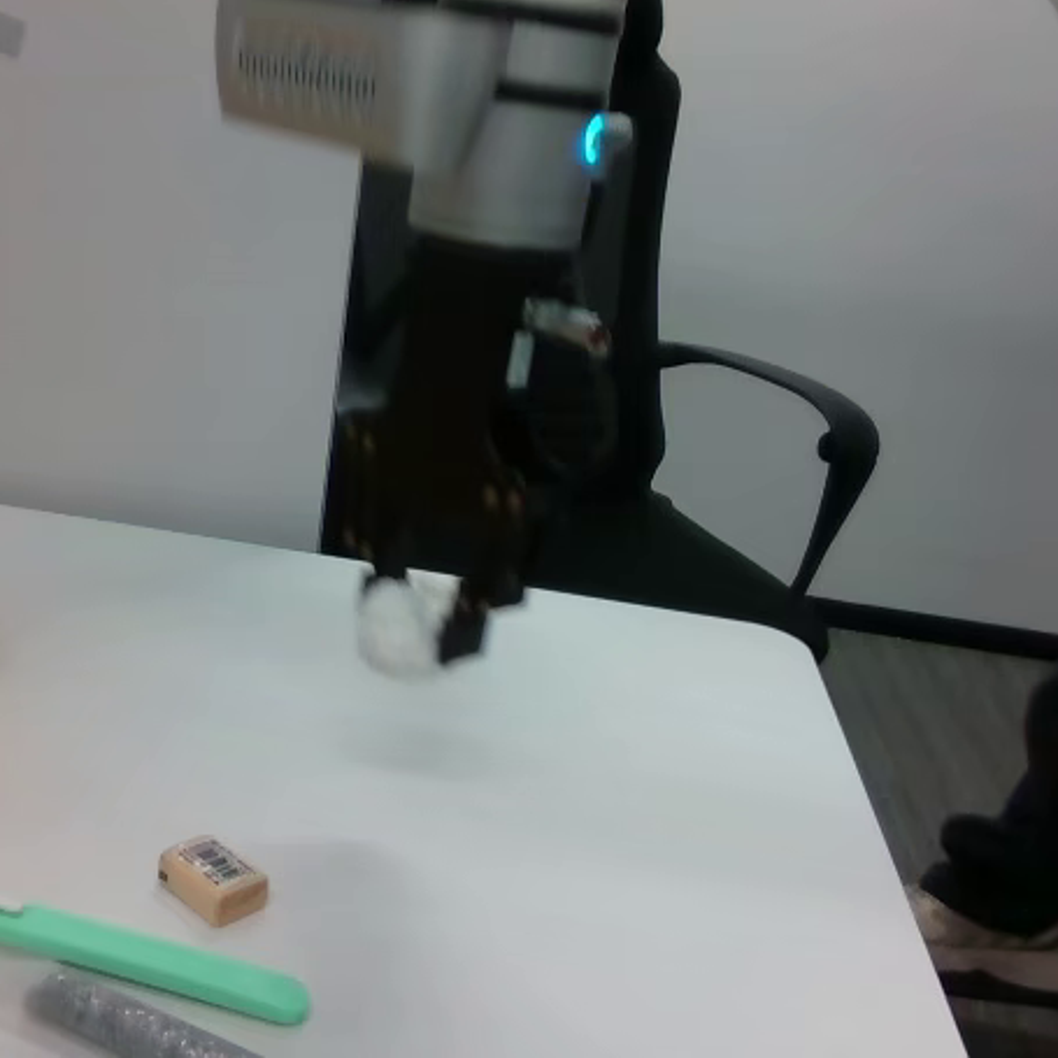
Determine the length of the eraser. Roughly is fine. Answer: About 3 centimeters
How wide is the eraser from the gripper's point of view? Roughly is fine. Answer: About 2 centimeters
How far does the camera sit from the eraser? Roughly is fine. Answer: About 46 centimeters
